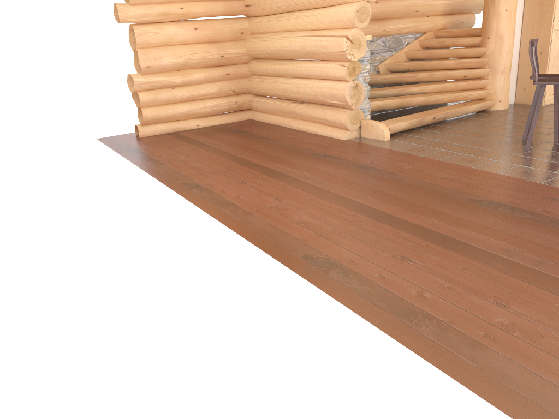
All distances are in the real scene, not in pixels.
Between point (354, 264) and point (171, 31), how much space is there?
22.2 ft

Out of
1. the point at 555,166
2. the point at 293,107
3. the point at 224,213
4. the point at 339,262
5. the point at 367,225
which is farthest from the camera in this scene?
the point at 293,107

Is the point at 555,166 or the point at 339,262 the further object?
the point at 555,166

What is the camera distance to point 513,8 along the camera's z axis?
8.45 metres

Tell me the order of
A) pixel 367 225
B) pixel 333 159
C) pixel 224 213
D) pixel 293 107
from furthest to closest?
pixel 293 107, pixel 333 159, pixel 224 213, pixel 367 225

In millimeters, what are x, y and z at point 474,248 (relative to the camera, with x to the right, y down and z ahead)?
(1500, 300, 3721)

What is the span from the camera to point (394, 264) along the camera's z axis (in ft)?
11.7

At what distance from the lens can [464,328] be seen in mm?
2781

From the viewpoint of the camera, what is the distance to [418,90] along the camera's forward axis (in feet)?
28.2

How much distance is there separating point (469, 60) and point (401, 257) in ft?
21.4

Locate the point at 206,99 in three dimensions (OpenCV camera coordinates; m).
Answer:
(-1.43, -2.16, 9.51)

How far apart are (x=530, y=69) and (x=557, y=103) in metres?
3.14

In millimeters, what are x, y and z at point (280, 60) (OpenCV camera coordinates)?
(25, -2719, 8817)

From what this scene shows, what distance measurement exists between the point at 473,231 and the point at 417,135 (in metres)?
3.74

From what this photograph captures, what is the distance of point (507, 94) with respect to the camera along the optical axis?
8923 millimetres

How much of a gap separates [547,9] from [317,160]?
17.9 ft

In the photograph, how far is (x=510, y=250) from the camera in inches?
143

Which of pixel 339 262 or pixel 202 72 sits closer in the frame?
pixel 339 262

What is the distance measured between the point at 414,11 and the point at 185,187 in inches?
238

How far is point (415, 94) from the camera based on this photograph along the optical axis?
8666 mm

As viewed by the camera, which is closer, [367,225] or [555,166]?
[367,225]

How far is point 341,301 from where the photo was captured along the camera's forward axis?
10.3 feet

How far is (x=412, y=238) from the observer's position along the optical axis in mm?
3970
